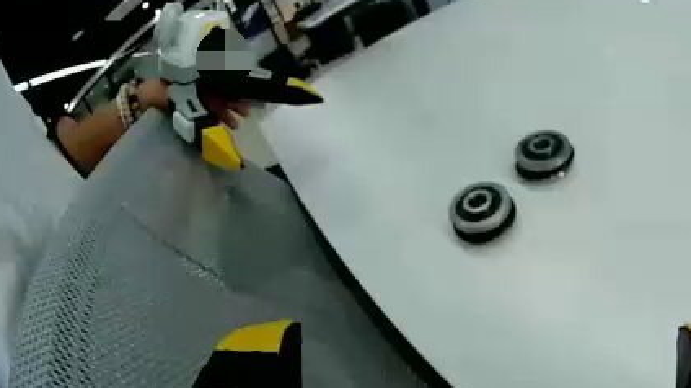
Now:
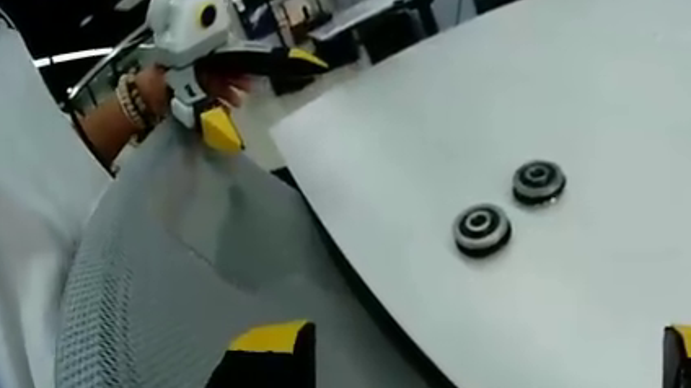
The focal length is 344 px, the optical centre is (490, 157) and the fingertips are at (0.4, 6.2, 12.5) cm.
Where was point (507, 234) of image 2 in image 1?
[511, 215]
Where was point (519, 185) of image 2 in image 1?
[521, 158]
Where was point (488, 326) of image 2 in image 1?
[489, 319]
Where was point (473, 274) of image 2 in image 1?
[474, 261]
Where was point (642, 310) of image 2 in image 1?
[658, 298]
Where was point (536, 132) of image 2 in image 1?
[538, 105]
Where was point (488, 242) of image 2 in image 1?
[489, 224]
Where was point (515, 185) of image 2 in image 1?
[518, 158]
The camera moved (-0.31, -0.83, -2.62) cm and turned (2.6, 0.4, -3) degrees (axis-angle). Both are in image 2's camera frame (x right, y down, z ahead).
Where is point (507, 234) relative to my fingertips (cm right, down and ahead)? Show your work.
Same point in image 1: (511, 215)
Lens distortion: small
With the camera's turn undone = (511, 215) rotated by (-2.6, -0.4, 3) degrees = (505, 232)
Shift in x = 505 - 507 = -2 px, too small to triangulate
Estimated depth: about 25.0 cm
Right of the camera = (x - centre x) * depth / focal length = (507 - 490) * 25.0 / 344 = 1.2 cm
Down from the camera = (y - centre y) * depth / focal length = (234 - 157) * 25.0 / 344 = 5.6 cm
Offset = (right, down, depth) - fingertips = (1.2, 5.6, 25.0) - (0.4, 6.2, 12.5) = (0.8, -0.6, 12.5) cm
Between the fingers? no
